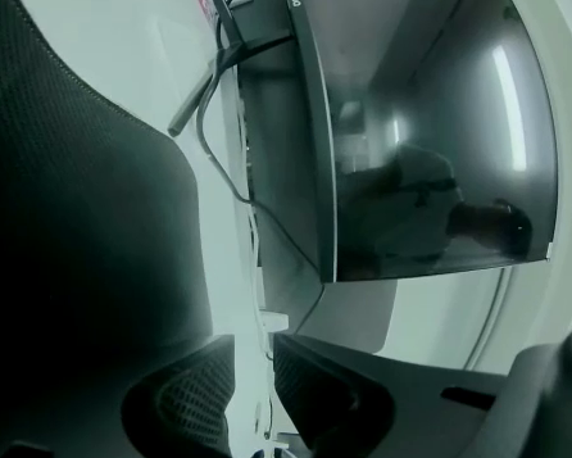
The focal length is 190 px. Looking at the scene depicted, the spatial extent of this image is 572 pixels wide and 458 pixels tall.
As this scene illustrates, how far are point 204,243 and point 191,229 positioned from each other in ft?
0.091

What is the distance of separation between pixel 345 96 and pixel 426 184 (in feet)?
0.344

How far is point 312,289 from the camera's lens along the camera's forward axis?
32.5 centimetres

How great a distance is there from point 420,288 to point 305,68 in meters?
0.766

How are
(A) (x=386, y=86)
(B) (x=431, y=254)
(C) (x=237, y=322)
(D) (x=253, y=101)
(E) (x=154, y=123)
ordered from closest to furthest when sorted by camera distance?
(E) (x=154, y=123), (A) (x=386, y=86), (B) (x=431, y=254), (C) (x=237, y=322), (D) (x=253, y=101)

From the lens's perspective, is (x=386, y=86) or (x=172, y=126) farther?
(x=386, y=86)

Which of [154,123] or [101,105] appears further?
[154,123]

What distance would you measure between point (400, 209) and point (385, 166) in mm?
41

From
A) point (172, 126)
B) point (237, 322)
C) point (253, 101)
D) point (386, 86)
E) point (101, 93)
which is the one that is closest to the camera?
point (101, 93)

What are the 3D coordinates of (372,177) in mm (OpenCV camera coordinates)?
(76, -45, 166)

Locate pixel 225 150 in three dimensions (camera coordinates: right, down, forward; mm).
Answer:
(-75, -100, 231)

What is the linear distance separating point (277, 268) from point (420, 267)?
0.210m

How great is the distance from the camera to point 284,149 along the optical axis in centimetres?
27.9

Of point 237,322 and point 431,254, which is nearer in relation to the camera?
point 431,254

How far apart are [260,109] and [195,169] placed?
179mm

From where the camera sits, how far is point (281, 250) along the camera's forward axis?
31.8 cm

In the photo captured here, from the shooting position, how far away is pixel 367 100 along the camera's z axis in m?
0.152

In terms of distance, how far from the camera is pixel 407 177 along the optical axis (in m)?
0.164

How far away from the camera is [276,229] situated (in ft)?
1.020

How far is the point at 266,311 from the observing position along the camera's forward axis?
34.2cm

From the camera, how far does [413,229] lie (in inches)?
6.77

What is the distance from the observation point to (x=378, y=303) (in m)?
0.327

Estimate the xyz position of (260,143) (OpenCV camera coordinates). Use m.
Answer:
(-0.036, -0.132, 0.286)
